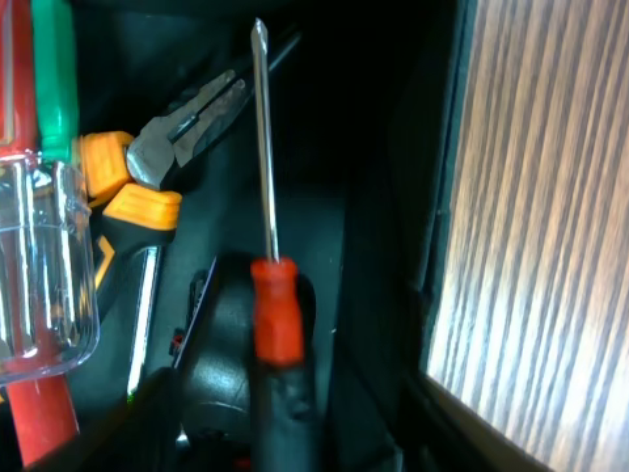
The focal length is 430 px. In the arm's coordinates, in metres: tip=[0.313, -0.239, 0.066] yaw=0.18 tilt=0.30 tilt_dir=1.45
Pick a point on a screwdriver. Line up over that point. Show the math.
Screwdriver: at (296, 447)
Going straight down, the gripper lands at: (284, 365)
Offset right in the picture ≈ 0.003 m
Offset up in the picture ≈ -0.018 m
Picture right, in the arm's axes = (cos(yaw), sin(yaw)) = (cos(0.18), sin(0.18)) = (0.984, 0.179)
Picture up, in the arm's axes = (-sin(yaw), cos(yaw)) = (-0.179, 0.984)
Move = offset right × picture right + offset up × picture up = 0.003 × (0.984, 0.179) + (-0.018) × (-0.179, 0.984) = (0.006, -0.017) m
New position = tip + move = (0.313, -0.239) + (0.006, -0.017) = (0.319, -0.256) m
Distance to move = √(0.006² + (-0.017)²) = 0.018 m
Lined up to begin with (within 0.02 m)? 0.018 < 0.02, so yes
